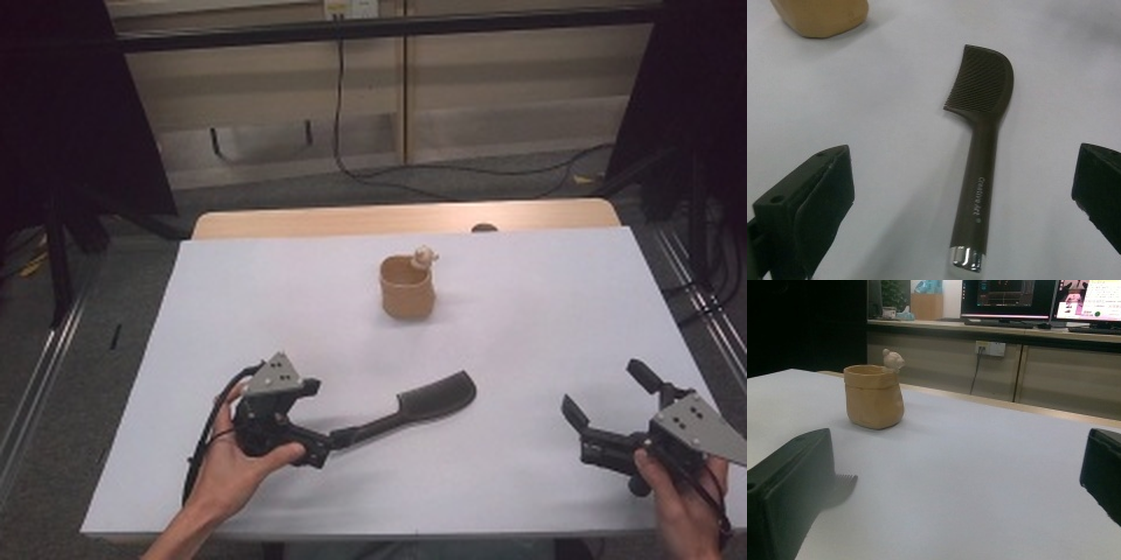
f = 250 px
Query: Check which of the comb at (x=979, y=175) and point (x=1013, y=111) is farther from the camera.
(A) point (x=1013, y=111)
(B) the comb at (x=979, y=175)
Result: A
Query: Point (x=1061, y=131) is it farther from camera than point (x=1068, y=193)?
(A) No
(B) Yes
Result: B
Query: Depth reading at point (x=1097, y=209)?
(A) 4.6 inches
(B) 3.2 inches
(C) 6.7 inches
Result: B
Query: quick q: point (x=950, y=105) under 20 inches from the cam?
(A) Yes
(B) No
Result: A
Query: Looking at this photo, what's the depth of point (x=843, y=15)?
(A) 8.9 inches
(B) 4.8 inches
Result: A
